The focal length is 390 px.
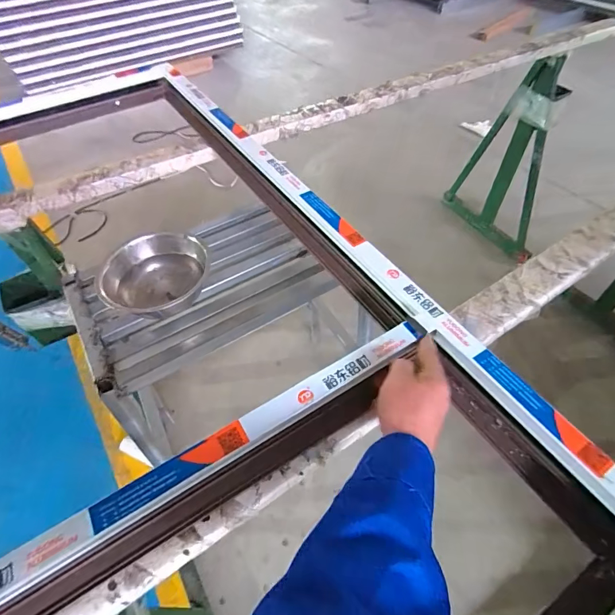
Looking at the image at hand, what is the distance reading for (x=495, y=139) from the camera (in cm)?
161.5

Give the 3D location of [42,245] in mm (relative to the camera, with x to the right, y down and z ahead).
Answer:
(-587, -138, 858)

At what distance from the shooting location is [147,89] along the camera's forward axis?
1029mm

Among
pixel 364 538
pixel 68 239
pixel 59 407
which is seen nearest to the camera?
pixel 364 538

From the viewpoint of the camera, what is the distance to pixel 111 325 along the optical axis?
2.314 ft

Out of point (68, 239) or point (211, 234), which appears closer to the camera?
point (211, 234)

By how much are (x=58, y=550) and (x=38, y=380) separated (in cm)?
140.6

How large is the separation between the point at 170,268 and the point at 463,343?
55.4 centimetres

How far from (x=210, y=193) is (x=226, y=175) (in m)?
0.132

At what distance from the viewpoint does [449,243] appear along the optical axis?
191.8cm

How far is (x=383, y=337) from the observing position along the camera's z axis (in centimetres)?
46.8

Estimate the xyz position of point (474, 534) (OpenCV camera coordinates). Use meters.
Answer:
(0.475, 0.644, 1.102)

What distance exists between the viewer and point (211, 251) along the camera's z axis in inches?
31.59

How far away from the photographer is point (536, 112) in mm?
1413

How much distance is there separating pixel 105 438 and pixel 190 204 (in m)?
1.273

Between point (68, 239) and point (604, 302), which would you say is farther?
point (68, 239)

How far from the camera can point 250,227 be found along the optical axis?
863 millimetres

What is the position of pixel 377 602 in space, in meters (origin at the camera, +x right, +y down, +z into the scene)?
(0.043, 0.182, 0.239)

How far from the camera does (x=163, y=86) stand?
1.035 metres

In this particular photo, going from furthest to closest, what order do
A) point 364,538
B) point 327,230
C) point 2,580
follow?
point 327,230
point 2,580
point 364,538

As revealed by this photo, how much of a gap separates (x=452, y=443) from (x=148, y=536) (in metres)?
1.071

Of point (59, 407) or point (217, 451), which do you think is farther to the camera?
point (59, 407)

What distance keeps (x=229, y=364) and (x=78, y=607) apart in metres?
1.077
